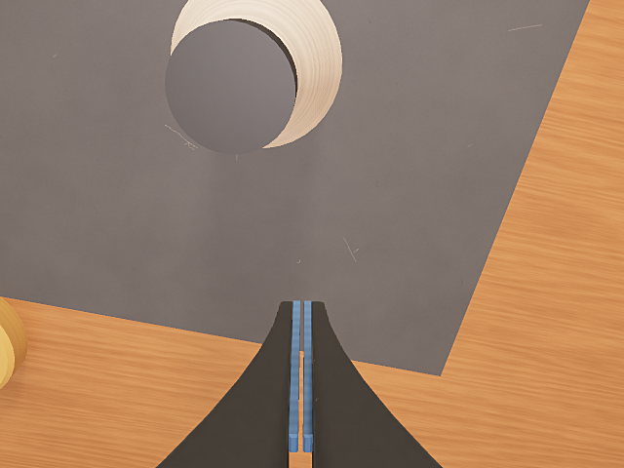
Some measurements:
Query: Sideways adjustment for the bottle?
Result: left 1.1 centimeters
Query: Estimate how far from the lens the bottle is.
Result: about 11.6 centimeters
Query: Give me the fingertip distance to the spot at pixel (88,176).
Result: about 25.8 centimeters
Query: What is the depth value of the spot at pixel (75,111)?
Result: about 29.6 centimeters
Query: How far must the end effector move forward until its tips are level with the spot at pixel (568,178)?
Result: about 20.0 centimeters
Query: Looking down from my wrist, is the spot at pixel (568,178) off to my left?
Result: no
